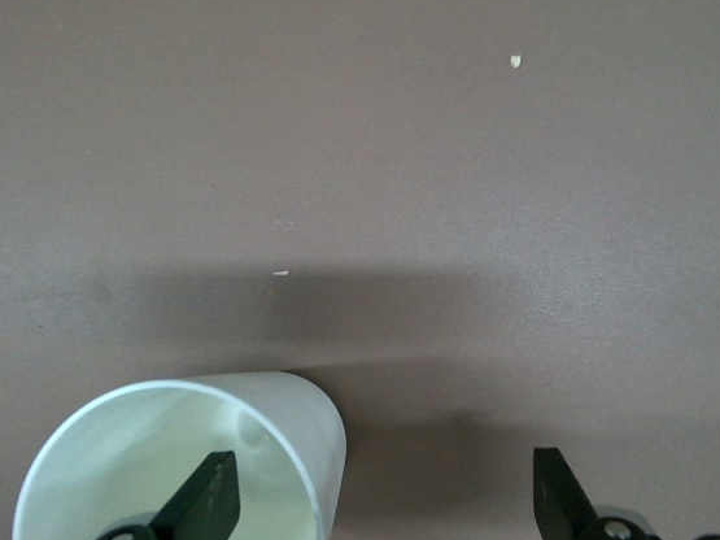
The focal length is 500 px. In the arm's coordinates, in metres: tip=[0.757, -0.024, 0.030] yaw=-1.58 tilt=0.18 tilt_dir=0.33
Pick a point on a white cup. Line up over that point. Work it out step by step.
White cup: pixel (108, 469)
Spot straight below the gripper: (395, 433)
Error right in the picture ~ -0.079 m
Error up in the picture ~ 0.003 m
Picture right, in the arm's axes = (cos(yaw), sin(yaw)) = (cos(-1.58), sin(-1.58)) = (-0.009, -1.000)
Picture up, in the arm's axes = (-sin(yaw), cos(yaw)) = (1.000, -0.009)
Move = error right * picture right + error up * picture up = -0.079 * (-0.009, -1.000) + 0.003 * (1.000, -0.009) = (0.004, 0.079) m
Goal = tip + move = (0.757, -0.024) + (0.004, 0.079) = (0.761, 0.055) m
Distance to move = sqrt(0.004**2 + 0.079**2) = 0.079 m
Already lined up (within 0.02 m)? 0.079 >= 0.02, so no
